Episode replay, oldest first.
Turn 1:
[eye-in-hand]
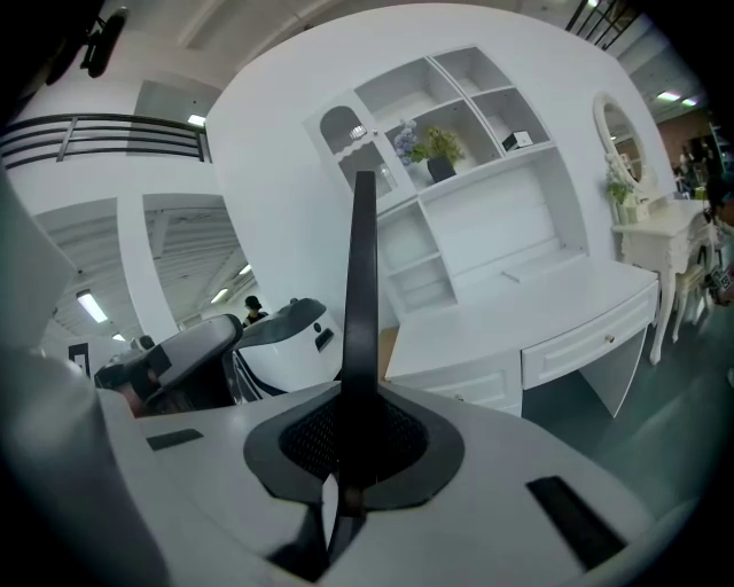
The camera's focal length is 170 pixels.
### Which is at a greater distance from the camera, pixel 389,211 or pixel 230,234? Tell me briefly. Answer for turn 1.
My answer is pixel 230,234.

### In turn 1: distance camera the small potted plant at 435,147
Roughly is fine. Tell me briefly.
Estimated at 615mm.

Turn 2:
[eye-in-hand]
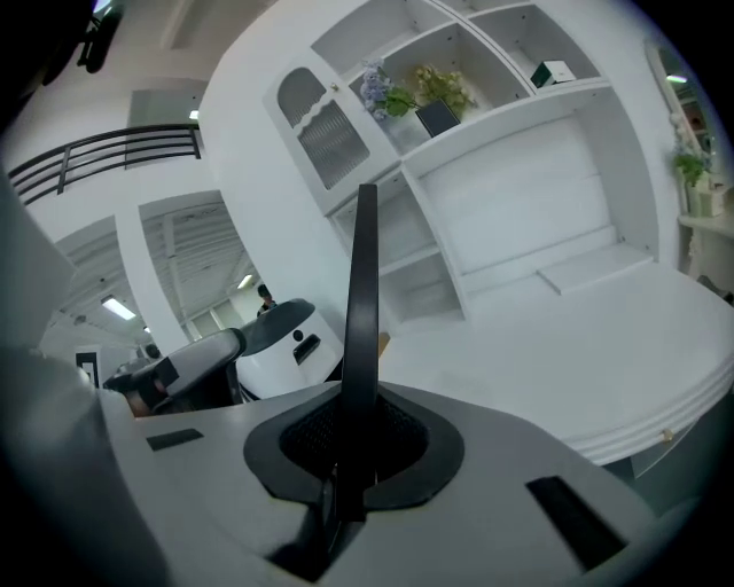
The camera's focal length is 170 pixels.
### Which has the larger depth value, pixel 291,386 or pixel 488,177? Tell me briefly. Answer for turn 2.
Pixel 291,386 is further away.

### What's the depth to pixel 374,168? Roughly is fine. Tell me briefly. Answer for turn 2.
About 419mm from the camera.

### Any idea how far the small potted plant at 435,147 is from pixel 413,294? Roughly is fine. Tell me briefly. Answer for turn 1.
About 775mm.

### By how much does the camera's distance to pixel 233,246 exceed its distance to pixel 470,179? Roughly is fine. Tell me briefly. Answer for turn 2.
About 2233mm.

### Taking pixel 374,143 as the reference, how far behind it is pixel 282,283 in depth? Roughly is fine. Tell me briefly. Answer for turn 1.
Roughly 740mm.

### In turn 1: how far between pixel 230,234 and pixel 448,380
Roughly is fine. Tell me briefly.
3201mm

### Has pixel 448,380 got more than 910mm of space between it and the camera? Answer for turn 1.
No.

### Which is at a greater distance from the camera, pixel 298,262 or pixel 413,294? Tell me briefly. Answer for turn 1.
I think pixel 298,262.

